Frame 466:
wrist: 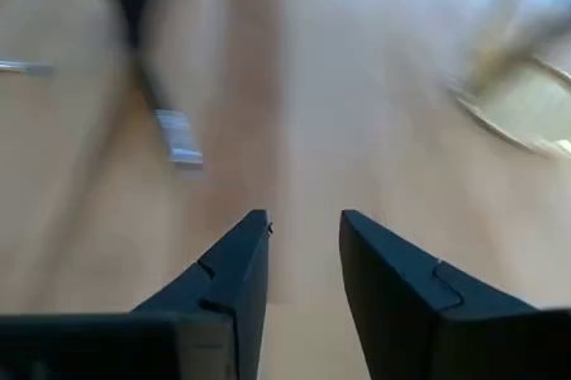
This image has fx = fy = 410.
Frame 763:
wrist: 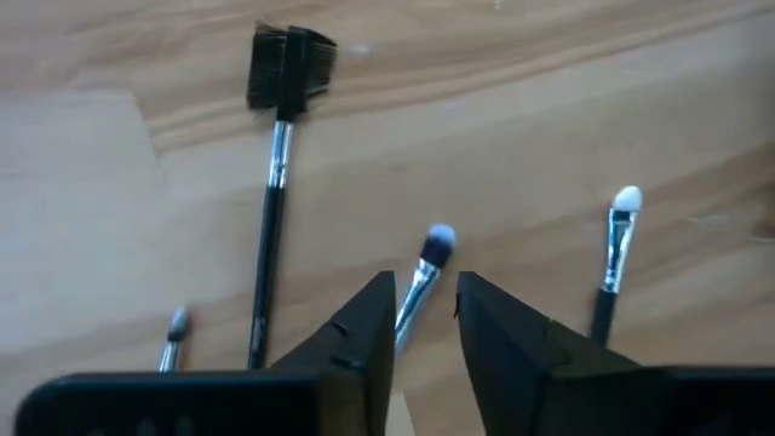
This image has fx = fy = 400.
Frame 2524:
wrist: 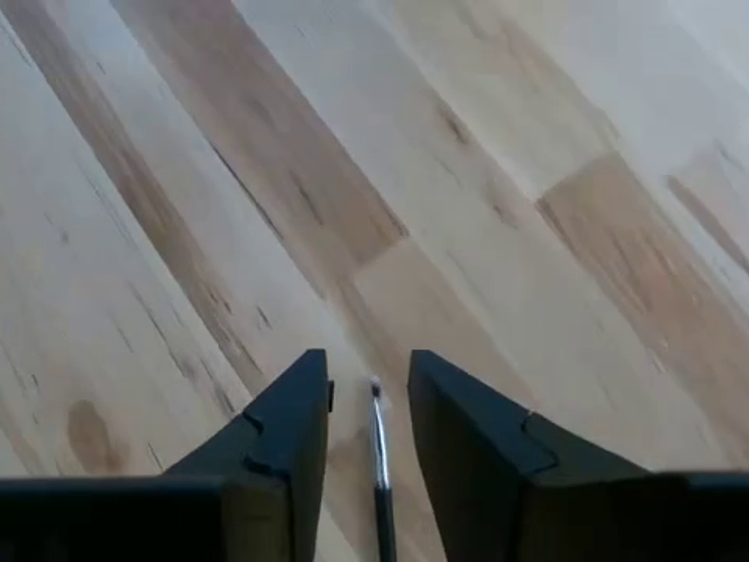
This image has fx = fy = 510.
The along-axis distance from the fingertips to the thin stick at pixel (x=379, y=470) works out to 2.3 inches.
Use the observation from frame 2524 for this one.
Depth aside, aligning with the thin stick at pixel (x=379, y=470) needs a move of 0.3 inches to the right and 3.0 inches down.
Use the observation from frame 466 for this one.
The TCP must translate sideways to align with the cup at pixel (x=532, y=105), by 4.5 inches to the right.
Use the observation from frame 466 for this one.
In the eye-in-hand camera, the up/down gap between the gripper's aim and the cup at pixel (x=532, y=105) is 0.4 inches up.
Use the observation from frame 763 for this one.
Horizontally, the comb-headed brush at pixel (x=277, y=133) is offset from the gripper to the left.
